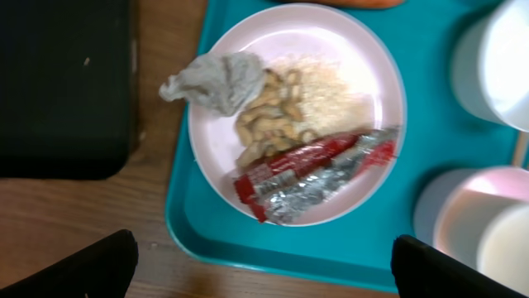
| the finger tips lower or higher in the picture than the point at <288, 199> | lower |
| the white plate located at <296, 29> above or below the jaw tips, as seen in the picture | above |
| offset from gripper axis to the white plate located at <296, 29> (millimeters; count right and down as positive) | 26, -64 |
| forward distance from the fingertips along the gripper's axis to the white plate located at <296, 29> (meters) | 0.179 |
